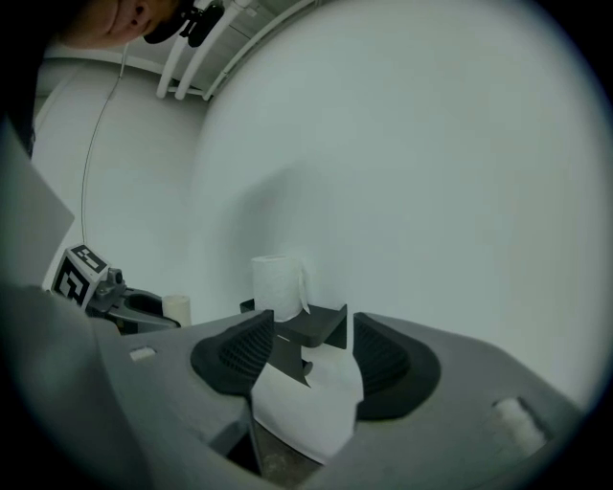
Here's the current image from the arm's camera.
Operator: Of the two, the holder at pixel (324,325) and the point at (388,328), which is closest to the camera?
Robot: the point at (388,328)
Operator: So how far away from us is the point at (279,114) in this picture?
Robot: about 32.0 centimetres
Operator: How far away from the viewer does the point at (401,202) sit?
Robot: about 17.7 centimetres
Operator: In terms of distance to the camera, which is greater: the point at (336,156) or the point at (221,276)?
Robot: the point at (221,276)
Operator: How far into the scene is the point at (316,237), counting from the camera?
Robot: about 25.7 centimetres
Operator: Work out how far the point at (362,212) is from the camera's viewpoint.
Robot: about 21.0 centimetres
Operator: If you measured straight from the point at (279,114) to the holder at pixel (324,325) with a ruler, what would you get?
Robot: about 49.7 centimetres
